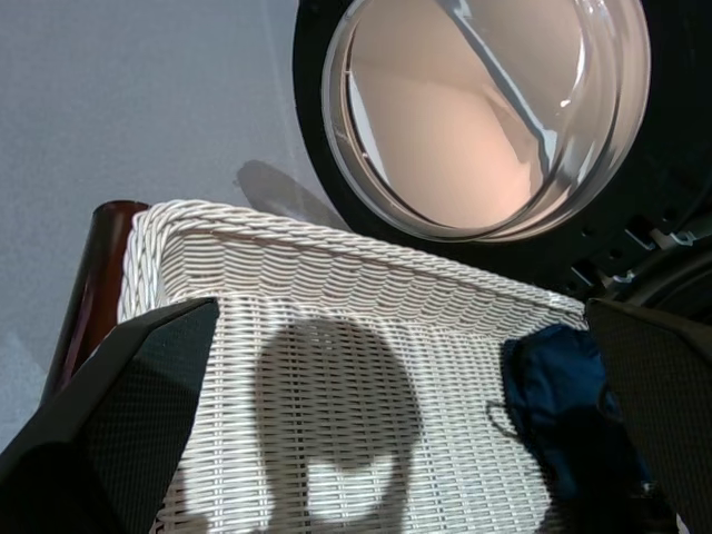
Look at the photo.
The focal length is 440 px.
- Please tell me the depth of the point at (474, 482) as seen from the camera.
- 32.6 centimeters
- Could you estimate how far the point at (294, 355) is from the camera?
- 29.7 centimeters
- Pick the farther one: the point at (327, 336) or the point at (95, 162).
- the point at (95, 162)
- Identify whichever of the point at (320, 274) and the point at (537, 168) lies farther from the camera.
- the point at (537, 168)
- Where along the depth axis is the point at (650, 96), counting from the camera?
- 32.6 centimeters
